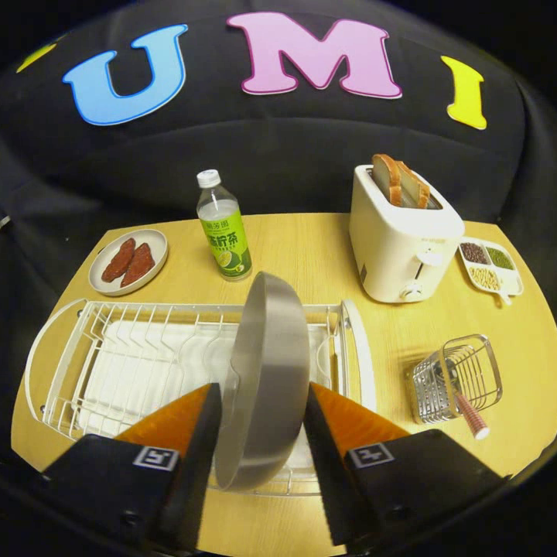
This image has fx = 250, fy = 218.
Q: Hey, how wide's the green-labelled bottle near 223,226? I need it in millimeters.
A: 54 mm
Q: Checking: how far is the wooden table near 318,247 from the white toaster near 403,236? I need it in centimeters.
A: 22.4 cm
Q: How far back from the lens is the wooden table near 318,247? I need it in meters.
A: 0.470 m
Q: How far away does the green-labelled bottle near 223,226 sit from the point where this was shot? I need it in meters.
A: 0.331 m
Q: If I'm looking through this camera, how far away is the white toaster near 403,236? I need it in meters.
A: 0.255 m
